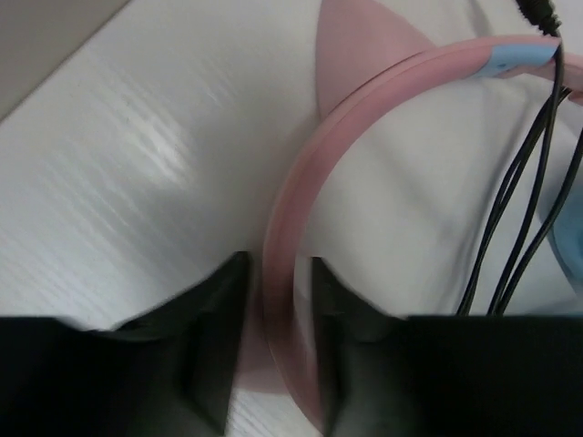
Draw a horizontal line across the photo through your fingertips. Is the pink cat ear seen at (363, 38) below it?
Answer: no
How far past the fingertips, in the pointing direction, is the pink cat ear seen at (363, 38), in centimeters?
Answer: about 6.3 centimeters
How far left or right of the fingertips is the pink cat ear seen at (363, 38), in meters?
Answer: 0.034 meters right
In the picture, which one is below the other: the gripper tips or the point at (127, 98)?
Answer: the gripper tips
